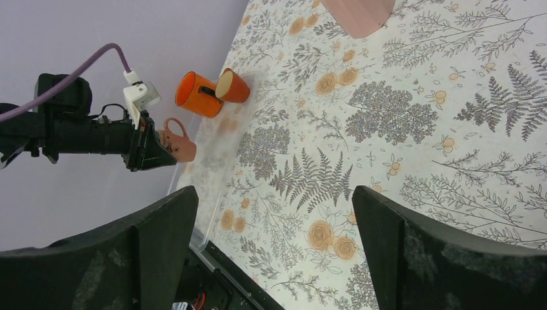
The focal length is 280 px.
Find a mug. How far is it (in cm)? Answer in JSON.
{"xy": [196, 99], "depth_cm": 62.6}
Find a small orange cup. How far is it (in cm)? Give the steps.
Location: (232, 92)
Endpoints: (218, 80), (248, 96)
Size in the image = √((248 − 218)² + (96 − 80)²) = 34 px
Real size ≈ 7.1 cm
Depth = focal length × real size / size in the image = 280 × 7.1 / 34 = 58.5 cm
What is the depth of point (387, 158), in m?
0.343
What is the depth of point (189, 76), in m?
0.650
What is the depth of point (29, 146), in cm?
38.9
